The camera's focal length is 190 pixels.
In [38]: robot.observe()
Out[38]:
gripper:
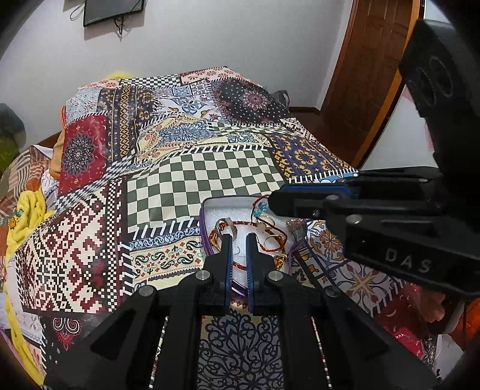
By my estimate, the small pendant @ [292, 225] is 165mm from the camera.
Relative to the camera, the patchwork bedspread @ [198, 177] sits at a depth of 218mm.
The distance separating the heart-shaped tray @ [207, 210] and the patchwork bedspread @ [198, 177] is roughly 71mm.
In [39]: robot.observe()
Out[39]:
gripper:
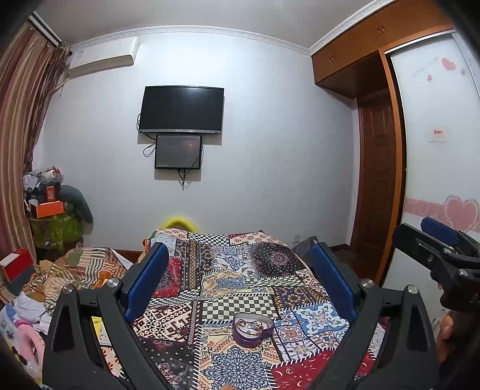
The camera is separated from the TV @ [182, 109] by 1409mm.
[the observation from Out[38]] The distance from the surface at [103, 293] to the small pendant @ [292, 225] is 195mm.
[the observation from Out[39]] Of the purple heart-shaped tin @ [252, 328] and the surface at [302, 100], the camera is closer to the purple heart-shaped tin @ [252, 328].
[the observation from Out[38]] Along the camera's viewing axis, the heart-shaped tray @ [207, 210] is 159mm out.
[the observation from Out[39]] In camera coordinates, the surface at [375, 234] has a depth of 1640mm.
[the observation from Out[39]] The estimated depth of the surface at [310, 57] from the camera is 1720mm.
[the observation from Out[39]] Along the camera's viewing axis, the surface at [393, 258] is 930mm out.
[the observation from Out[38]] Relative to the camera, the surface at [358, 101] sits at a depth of 1396mm.
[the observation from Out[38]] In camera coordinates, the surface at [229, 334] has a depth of 110mm.
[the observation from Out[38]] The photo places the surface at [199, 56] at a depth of 1050mm.
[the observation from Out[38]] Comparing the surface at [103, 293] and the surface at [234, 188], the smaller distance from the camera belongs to the surface at [103, 293].
